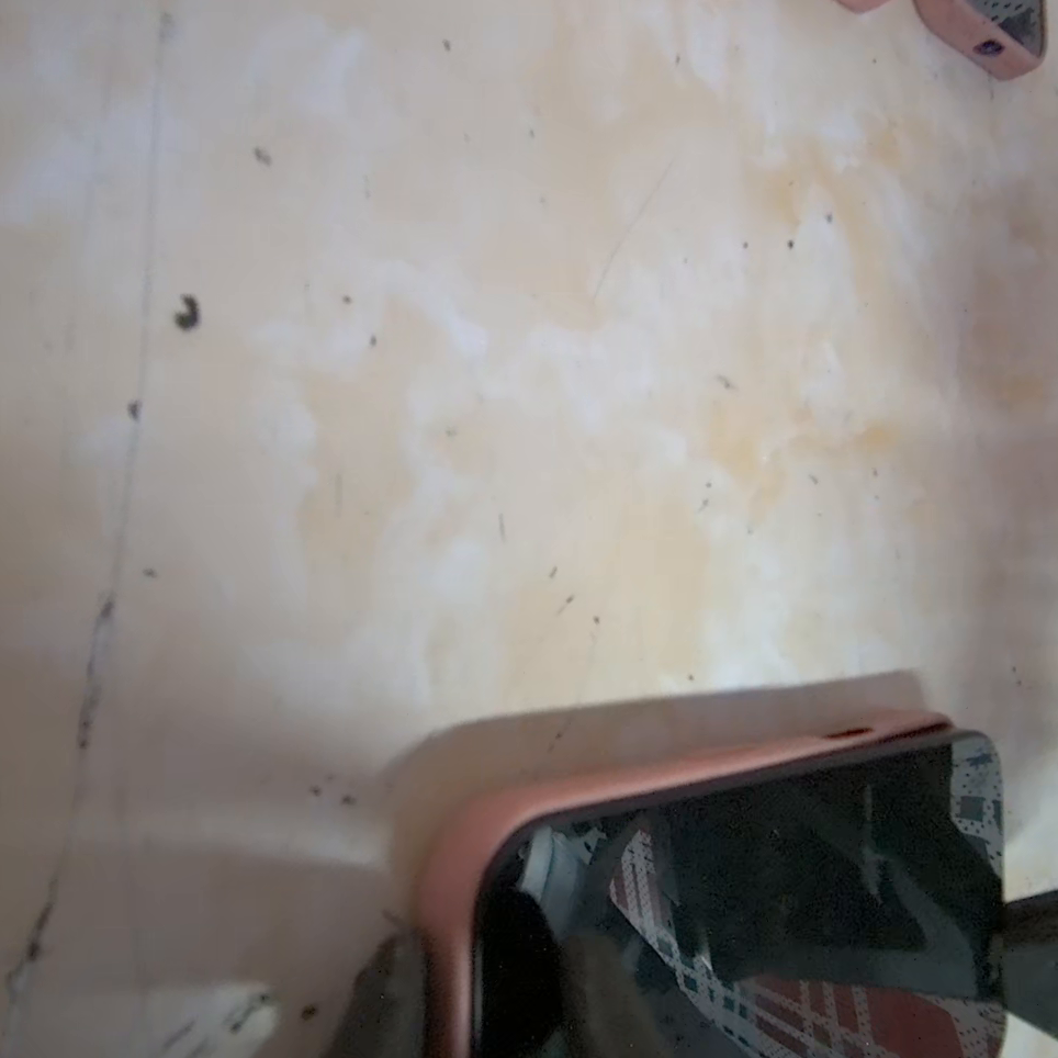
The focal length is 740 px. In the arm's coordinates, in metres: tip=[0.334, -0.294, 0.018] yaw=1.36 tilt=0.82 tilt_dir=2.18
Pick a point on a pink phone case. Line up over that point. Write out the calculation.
Pink phone case: pixel (454, 877)
Where the gripper would land: (490, 987)
Offset right in the image ≈ -0.004 m
Offset up in the image ≈ 0.013 m
Image right, in the arm's axes = (cos(yaw), sin(yaw)) = (cos(1.36), sin(1.36)) = (0.209, 0.978)
Image up, in the arm's axes = (-sin(yaw), cos(yaw)) = (-0.978, 0.209)
Move = offset right × image right + offset up × image up = -0.004 × (0.209, 0.978) + 0.013 × (-0.978, 0.209) = (-0.014, -0.001) m
Goal = tip + move = (0.334, -0.294) + (-0.014, -0.001) = (0.320, -0.295) m
Length of the move = √((-0.014)² + (-0.001)²) = 0.014 m
Lined up to begin with (within 0.02 m)? 0.014 < 0.02, so yes
